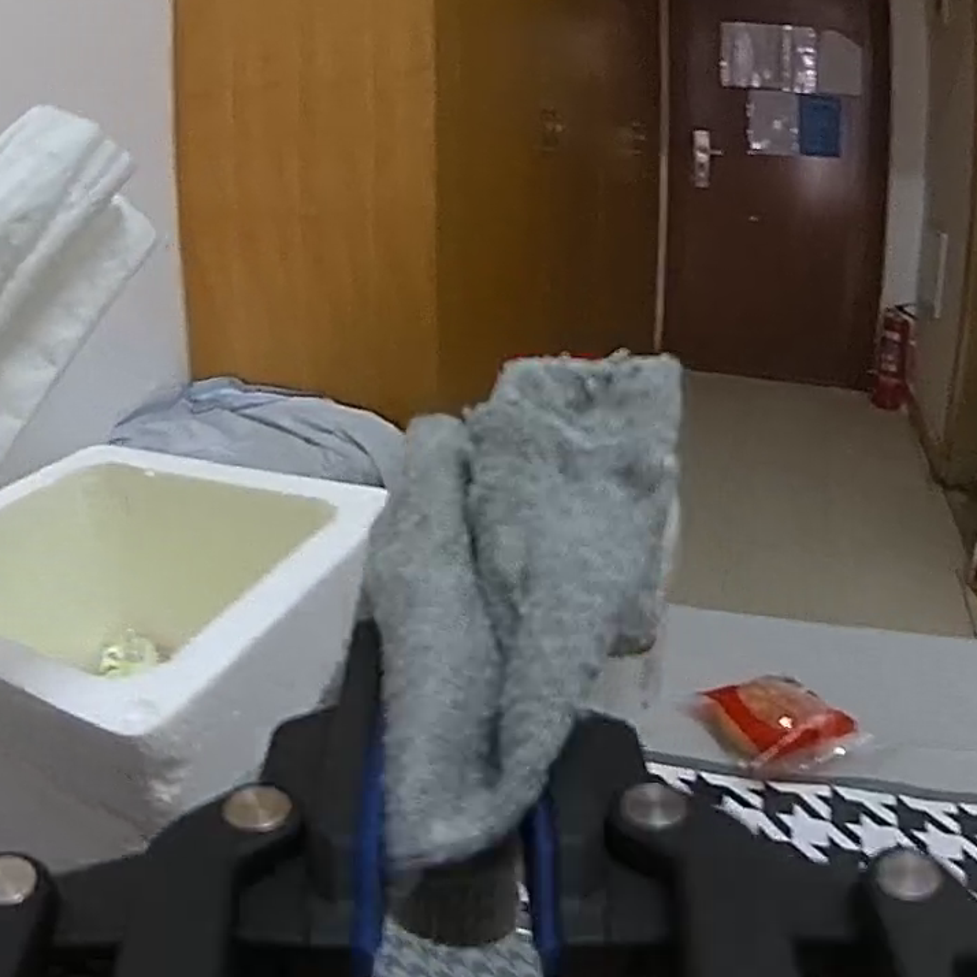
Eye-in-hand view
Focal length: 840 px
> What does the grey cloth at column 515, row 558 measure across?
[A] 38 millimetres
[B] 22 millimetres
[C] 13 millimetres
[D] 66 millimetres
[A] 38 millimetres
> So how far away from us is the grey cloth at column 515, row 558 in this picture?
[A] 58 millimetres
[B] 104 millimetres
[B] 104 millimetres
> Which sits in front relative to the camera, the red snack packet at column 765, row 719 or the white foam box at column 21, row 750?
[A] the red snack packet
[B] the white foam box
[B] the white foam box
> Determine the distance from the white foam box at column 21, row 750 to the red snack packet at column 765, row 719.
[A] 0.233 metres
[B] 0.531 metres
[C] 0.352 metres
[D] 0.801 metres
[C] 0.352 metres
